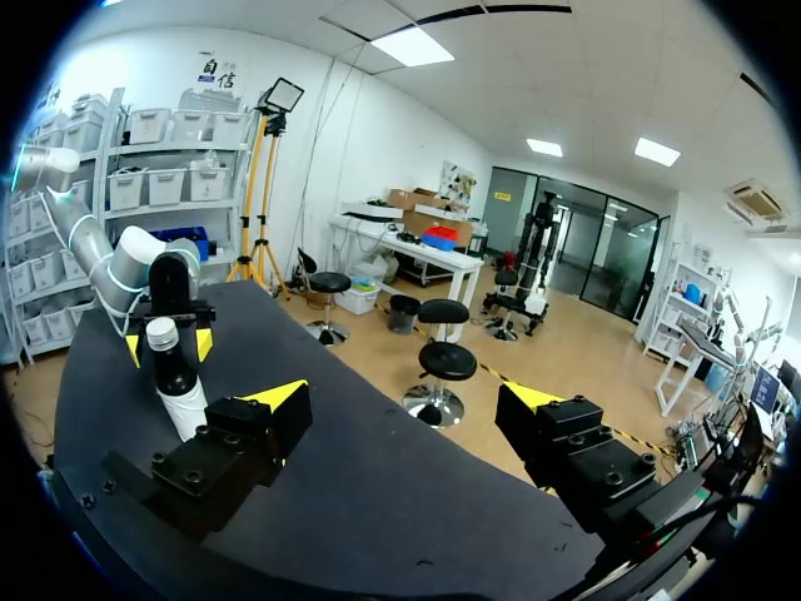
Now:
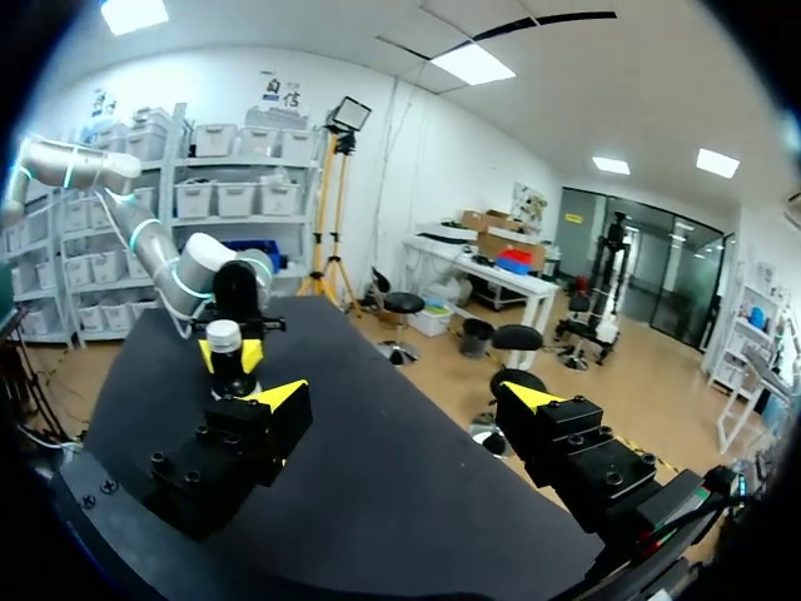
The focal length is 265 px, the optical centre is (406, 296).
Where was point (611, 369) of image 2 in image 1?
[541, 340]
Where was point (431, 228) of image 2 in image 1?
[356, 207]
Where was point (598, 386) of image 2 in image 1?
[529, 356]
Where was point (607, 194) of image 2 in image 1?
[539, 175]
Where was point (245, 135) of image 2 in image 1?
[178, 119]
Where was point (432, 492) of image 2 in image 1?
[370, 460]
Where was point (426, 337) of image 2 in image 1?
[354, 315]
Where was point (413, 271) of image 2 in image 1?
[339, 250]
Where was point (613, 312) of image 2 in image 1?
[541, 285]
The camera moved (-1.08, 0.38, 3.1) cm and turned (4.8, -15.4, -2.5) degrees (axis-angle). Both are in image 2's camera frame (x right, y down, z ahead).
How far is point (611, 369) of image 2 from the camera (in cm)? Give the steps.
Same point in image 1: (541, 340)
Lens distortion: too large to triangulate
Depth by eye ≈ 202.9 cm
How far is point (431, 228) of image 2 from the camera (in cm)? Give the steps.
Same point in image 1: (356, 207)
Lens distortion: small
With the camera's turn undone = (356, 207) rotated by (-4.8, 15.4, 2.5) degrees = (432, 232)
Parallax in y = 232 - 228 = 4 px, too small to triangulate
Depth by eye ≈ 242.4 cm
